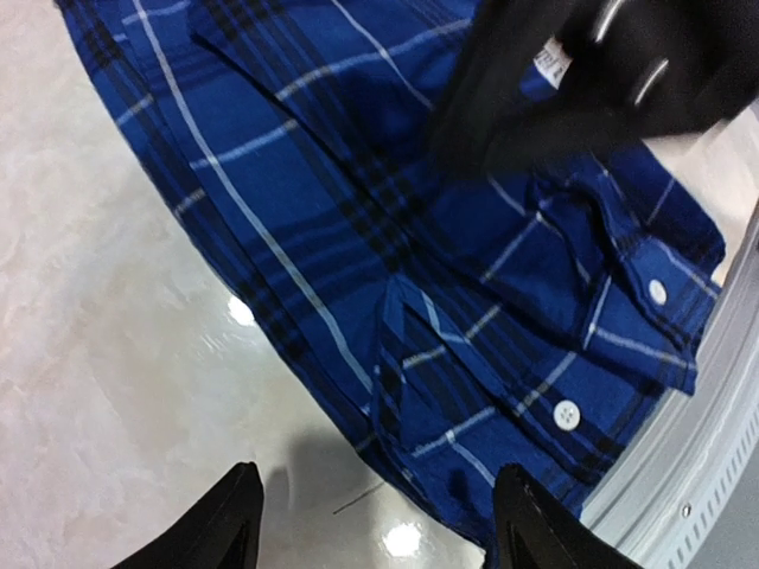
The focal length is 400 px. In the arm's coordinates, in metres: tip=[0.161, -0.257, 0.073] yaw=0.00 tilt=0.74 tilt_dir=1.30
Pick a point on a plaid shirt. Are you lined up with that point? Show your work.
Plaid shirt: at (441, 308)
Where the gripper would land, going straight down: (337, 448)
Gap right in the image ≈ 0.040 m
Gap up in the image ≈ 0.059 m
Image right, in the arm's axes = (cos(yaw), sin(yaw)) = (cos(0.00), sin(0.00)) = (1.000, 0.000)
Image up, in the arm's axes = (-sin(yaw), cos(yaw)) = (0.000, 1.000)
Move = gap right × image right + gap up × image up = 0.040 × (1.000, 0.000) + 0.059 × (0.000, 1.000) = (0.040, 0.059) m
Goal = tip + move = (0.161, -0.257) + (0.040, 0.059) = (0.201, -0.198) m
Length of the move = √(0.040² + 0.059²) = 0.071 m
Lined up (within 0.02 m)? 0.071 ≥ 0.02, so no
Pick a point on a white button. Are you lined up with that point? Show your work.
White button: at (567, 411)
Where the gripper would land, going straight down: (337, 448)
Gap right in the image ≈ 0.092 m
Gap up in the image ≈ 0.013 m
Image right, in the arm's axes = (cos(yaw), sin(yaw)) = (cos(0.00), sin(0.00)) = (1.000, 0.000)
Image up, in the arm's axes = (-sin(yaw), cos(yaw)) = (0.000, 1.000)
Move = gap right × image right + gap up × image up = 0.092 × (1.000, 0.000) + 0.013 × (0.000, 1.000) = (0.092, 0.013) m
Goal = tip + move = (0.161, -0.257) + (0.092, 0.013) = (0.253, -0.244) m
Length of the move = √(0.092² + 0.013²) = 0.093 m
Lined up (within 0.02 m)? 0.093 ≥ 0.02, so no
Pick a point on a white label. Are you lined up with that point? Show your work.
White label: at (552, 62)
Where the gripper would land, going straight down: (337, 448)
Gap right in the image ≈ 0.132 m
Gap up in the image ≈ 0.229 m
Image right, in the arm's axes = (cos(yaw), sin(yaw)) = (cos(0.00), sin(0.00)) = (1.000, 0.000)
Image up, in the arm's axes = (-sin(yaw), cos(yaw)) = (0.000, 1.000)
Move = gap right × image right + gap up × image up = 0.132 × (1.000, 0.000) + 0.229 × (0.000, 1.000) = (0.132, 0.229) m
Goal = tip + move = (0.161, -0.257) + (0.132, 0.229) = (0.293, -0.028) m
Length of the move = √(0.132² + 0.229²) = 0.264 m
Lined up (within 0.02 m)? 0.264 ≥ 0.02, so no
